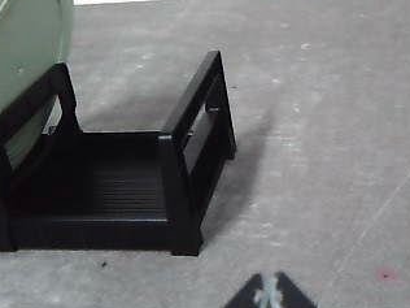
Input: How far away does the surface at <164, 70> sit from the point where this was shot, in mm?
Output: 592 mm
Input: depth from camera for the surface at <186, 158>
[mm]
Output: 353 mm
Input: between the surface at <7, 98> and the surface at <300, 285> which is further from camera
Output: the surface at <7, 98>
